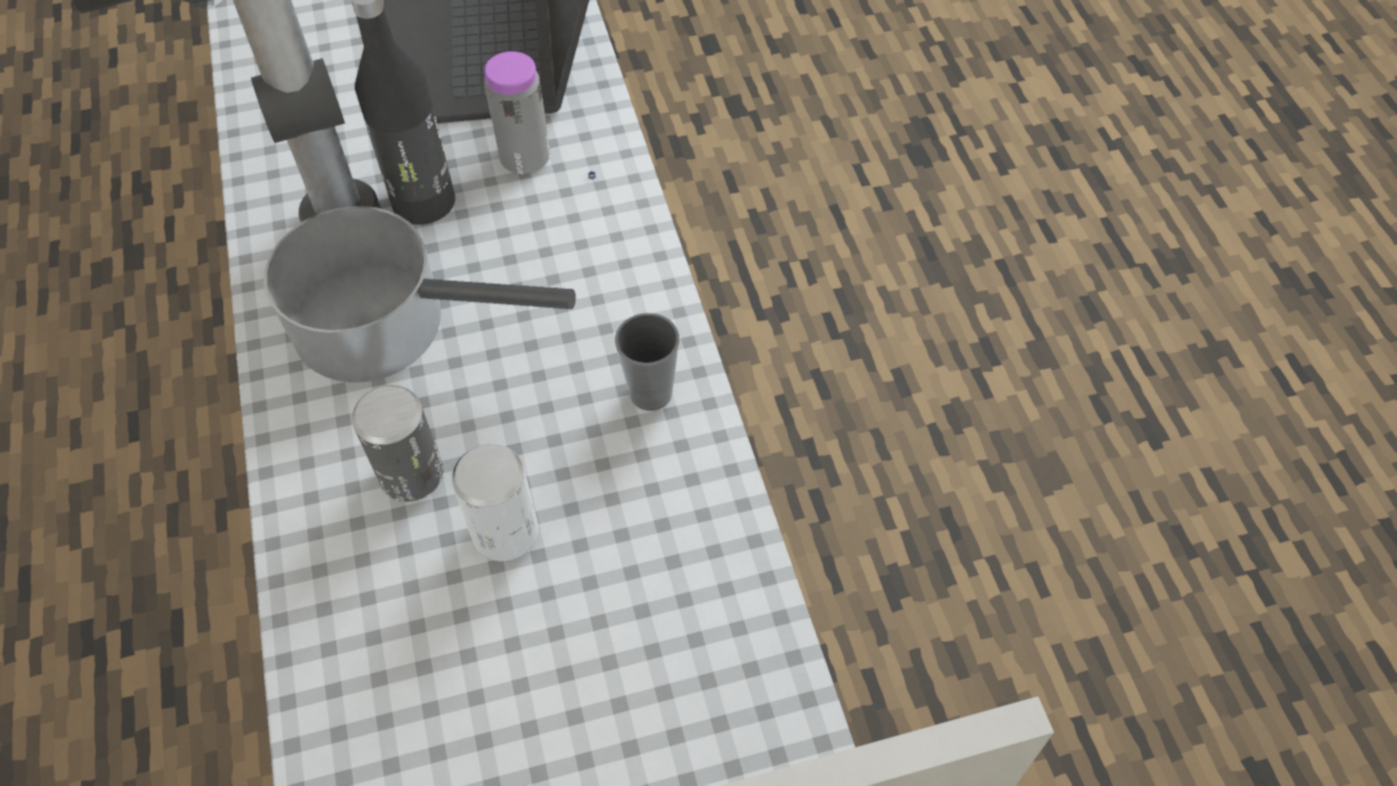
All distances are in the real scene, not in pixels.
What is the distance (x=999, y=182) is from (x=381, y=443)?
63.07 inches

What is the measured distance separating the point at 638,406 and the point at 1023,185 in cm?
136.3

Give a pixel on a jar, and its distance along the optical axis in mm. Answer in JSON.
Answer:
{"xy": [517, 112], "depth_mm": 1412}

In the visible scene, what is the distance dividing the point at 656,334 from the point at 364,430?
0.31 meters

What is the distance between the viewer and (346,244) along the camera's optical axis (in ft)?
4.57

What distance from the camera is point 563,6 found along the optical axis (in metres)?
1.53

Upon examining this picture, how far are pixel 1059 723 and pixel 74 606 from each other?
1.52 metres

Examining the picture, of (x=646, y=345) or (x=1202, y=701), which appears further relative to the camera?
(x=1202, y=701)

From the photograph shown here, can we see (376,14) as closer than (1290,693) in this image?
Yes

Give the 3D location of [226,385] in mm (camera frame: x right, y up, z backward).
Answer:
(-825, 13, -2170)

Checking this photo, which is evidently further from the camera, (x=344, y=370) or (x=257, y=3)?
(x=344, y=370)

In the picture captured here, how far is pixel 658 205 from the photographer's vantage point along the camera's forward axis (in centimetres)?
147.3

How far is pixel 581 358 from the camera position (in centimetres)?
135.3

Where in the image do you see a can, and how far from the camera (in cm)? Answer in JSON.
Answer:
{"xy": [398, 442], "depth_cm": 116.2}

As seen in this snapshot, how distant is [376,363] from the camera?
1.32 meters

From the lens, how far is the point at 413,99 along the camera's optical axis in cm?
131.2

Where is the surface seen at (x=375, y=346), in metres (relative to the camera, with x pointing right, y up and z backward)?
(-0.336, 0.048, -1.292)

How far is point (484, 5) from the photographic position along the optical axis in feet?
5.43

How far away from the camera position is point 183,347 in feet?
7.27
